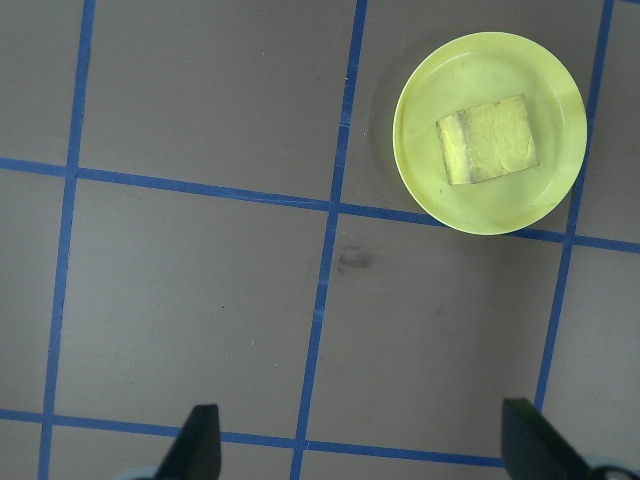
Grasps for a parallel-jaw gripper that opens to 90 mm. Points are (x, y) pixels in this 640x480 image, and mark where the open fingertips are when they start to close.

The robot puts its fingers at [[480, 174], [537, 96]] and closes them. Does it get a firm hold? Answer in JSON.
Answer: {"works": false, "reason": "finger_hits_object"}

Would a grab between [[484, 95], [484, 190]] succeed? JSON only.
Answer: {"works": true}

